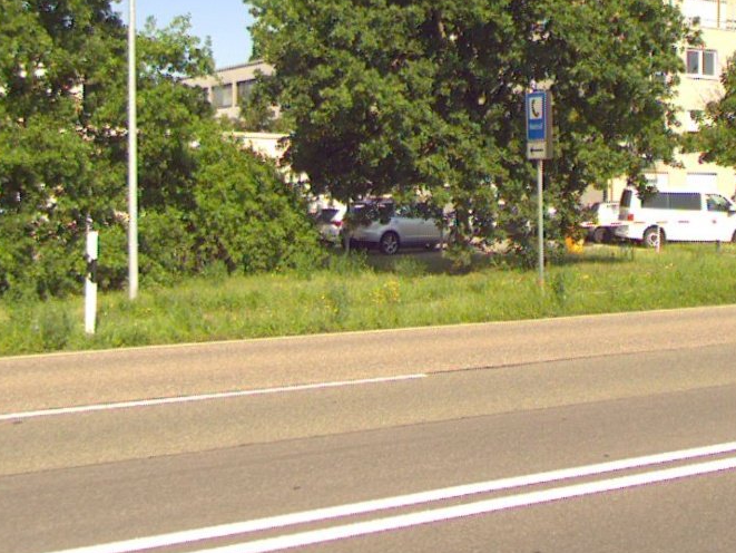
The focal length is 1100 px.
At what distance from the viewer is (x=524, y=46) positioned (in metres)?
21.1

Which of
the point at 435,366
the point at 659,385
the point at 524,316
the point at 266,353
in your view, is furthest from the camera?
the point at 524,316

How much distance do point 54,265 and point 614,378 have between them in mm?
11924

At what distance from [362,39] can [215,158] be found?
384cm

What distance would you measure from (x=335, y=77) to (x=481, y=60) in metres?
2.89

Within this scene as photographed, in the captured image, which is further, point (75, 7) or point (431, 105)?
point (431, 105)

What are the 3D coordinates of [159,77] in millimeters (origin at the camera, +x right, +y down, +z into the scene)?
(-4116, -3748, 21262)

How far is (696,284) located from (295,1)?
10057 mm

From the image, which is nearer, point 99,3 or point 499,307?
point 499,307

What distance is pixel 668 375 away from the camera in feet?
27.5

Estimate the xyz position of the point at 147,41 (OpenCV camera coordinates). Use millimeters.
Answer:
(-4430, -4515, 21605)

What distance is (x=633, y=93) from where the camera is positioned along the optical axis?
22267 mm

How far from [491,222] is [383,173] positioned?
394 cm

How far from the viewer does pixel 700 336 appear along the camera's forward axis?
1055 centimetres

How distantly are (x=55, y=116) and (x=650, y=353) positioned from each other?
554 inches

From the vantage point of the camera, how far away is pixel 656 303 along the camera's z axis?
1397 cm

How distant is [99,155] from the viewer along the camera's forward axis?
69.1 feet

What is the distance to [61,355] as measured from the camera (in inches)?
383

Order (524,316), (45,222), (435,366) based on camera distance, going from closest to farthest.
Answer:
(435,366) < (524,316) < (45,222)

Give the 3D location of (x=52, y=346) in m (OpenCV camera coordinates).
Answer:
(-2.99, 0.62, 10.42)

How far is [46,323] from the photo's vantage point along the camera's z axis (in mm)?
10733

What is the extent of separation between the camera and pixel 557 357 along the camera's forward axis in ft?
30.5

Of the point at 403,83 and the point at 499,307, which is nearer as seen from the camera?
the point at 499,307
